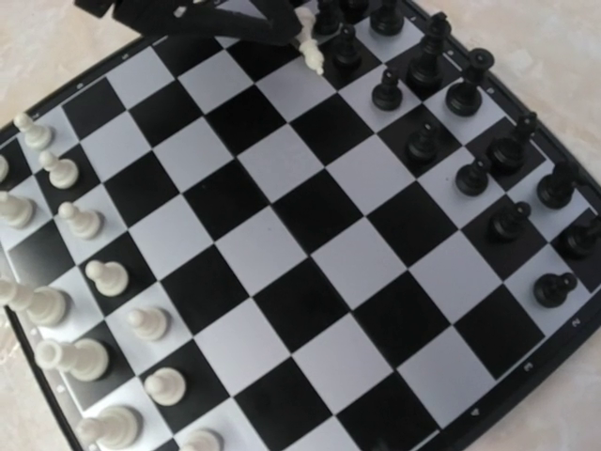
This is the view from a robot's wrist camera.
Between point (272,175) and point (205,402), the nearer to the camera turns out to be point (205,402).
When point (514,331) and point (595,150) are compared by distance to the camera, the closer is point (514,331).
From the lens, point (205,108) is about 248 millimeters away.
The camera is separated from point (26,316) by 217 millimeters.
Relative to the camera, point (115,334) sits at a depth of 211 millimeters.
The vector from point (115,334) to point (514,331) has a length of 182 millimeters.
Between point (272,175) and point (26,316), the distance is 141 millimeters.
